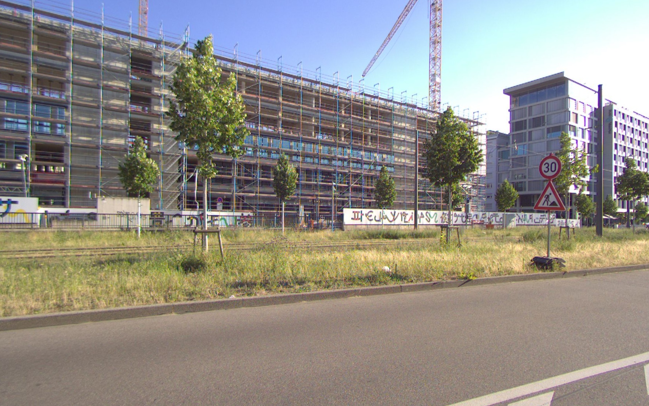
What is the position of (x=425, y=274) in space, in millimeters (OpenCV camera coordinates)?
(2157, 1475, 7795)

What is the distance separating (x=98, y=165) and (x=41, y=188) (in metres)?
5.42

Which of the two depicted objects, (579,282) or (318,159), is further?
(318,159)

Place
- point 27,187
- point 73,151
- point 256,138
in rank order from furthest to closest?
1. point 256,138
2. point 73,151
3. point 27,187

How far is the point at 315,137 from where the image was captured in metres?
52.1

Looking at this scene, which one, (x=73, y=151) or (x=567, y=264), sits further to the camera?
(x=73, y=151)

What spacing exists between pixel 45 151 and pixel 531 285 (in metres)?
51.6

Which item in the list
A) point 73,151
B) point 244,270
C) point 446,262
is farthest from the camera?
point 73,151

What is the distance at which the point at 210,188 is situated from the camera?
4501cm

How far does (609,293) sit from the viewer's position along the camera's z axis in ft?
22.6

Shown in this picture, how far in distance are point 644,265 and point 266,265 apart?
434 inches

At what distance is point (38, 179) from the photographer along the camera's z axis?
34128 millimetres

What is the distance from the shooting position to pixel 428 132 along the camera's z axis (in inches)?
609

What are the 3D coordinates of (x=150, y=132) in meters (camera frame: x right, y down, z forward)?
(-19.82, -7.68, 41.08)

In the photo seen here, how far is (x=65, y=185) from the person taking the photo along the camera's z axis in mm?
36570

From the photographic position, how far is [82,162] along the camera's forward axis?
35.9 meters

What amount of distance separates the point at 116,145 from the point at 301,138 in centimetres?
2357

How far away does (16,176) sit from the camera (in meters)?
34.4

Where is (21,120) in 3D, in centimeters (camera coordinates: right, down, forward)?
(-2998, -786, 3540)

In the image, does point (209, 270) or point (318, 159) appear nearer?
point (209, 270)

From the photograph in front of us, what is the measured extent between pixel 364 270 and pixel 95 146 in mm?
39508

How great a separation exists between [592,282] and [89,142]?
41.6 meters

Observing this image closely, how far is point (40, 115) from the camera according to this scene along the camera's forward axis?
34.1m
